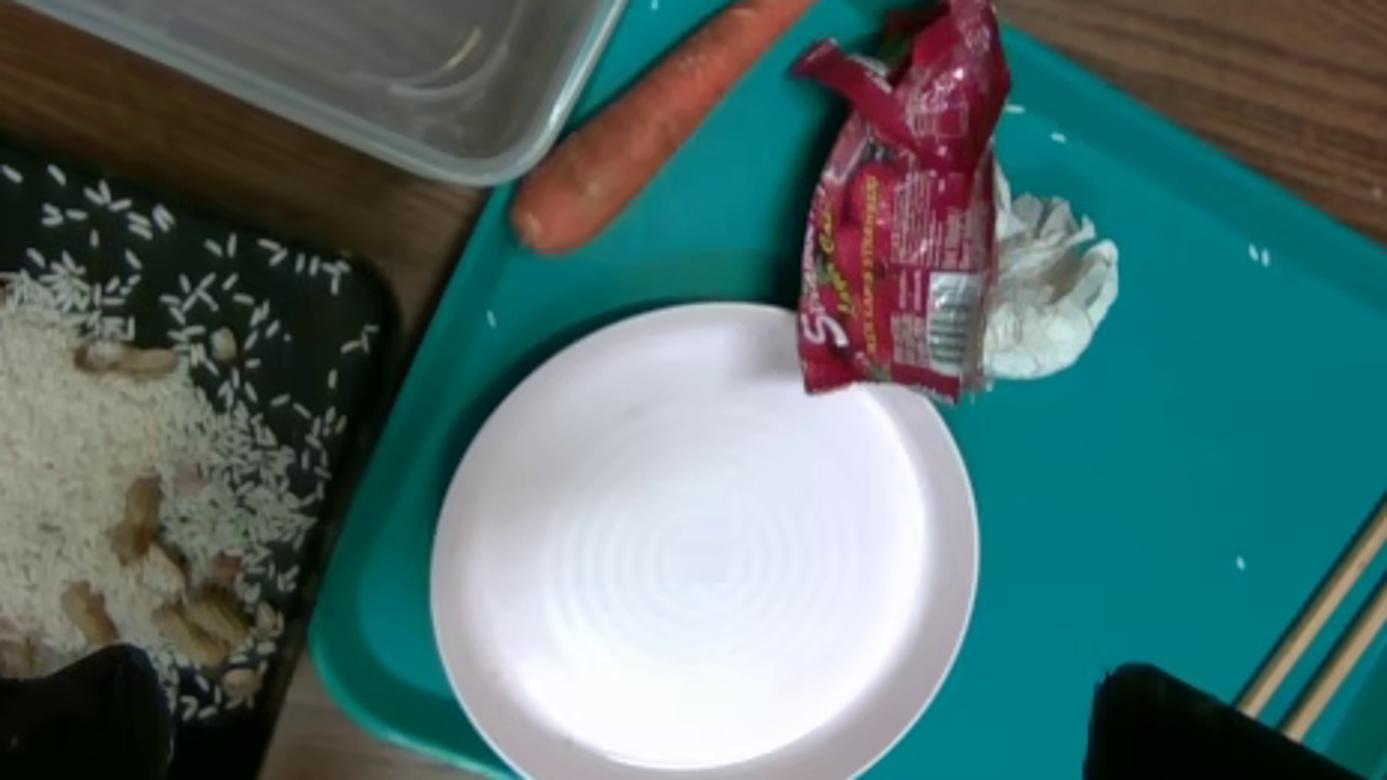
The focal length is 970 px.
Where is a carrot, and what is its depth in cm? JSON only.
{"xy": [605, 162], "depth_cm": 29.2}
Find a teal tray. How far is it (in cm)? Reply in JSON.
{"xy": [1188, 464], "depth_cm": 36.9}
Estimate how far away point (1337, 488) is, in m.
0.380
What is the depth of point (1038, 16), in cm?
33.6
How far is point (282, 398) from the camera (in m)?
0.317
